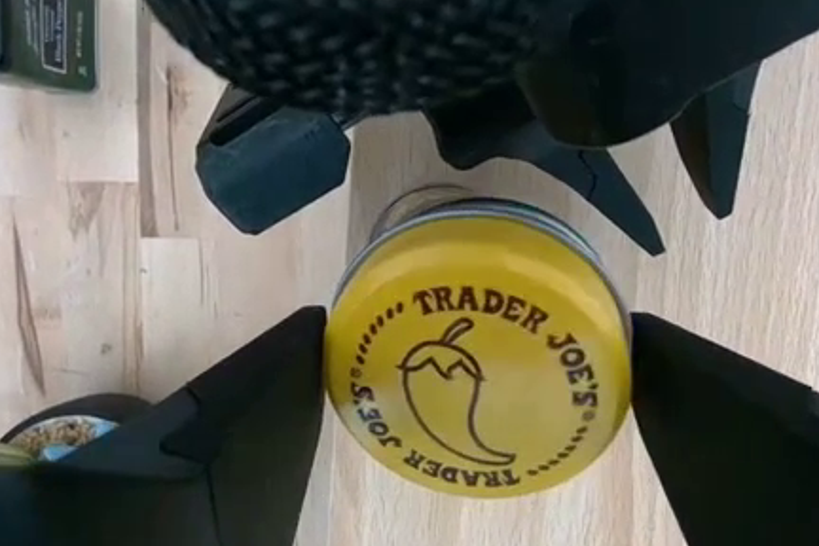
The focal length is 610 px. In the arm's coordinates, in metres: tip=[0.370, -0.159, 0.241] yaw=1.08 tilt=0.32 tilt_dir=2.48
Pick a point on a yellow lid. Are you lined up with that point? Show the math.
Yellow lid: at (478, 368)
Where the gripper would land: (480, 335)
Offset right in the picture ≈ -0.003 m
Offset up in the picture ≈ -0.001 m
Picture right, in the arm's axes = (cos(yaw), sin(yaw)) = (cos(1.08), sin(1.08)) = (0.471, 0.882)
Picture up, in the arm's axes = (-sin(yaw), cos(yaw)) = (-0.882, 0.471)
Move = offset right * picture right + offset up * picture up = -0.003 * (0.471, 0.882) + (-0.001) * (-0.882, 0.471) = (-0.001, -0.003) m
New position = tip + move = (0.370, -0.159) + (-0.001, -0.003) = (0.369, -0.162) m
Length of the move = sqrt((-0.001)^2 + (-0.003)^2) = 0.003 m
Lined up (within 0.02 m)? 0.003 < 0.02, so yes
